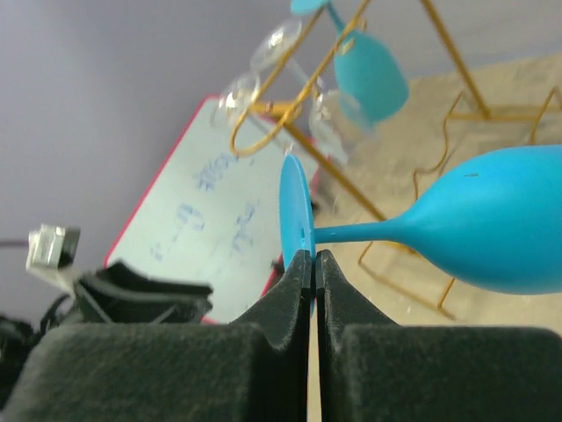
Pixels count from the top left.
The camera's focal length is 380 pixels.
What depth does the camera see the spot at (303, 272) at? about 11.5 cm
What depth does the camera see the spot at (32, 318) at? about 74.6 cm
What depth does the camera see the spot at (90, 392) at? about 3.2 cm
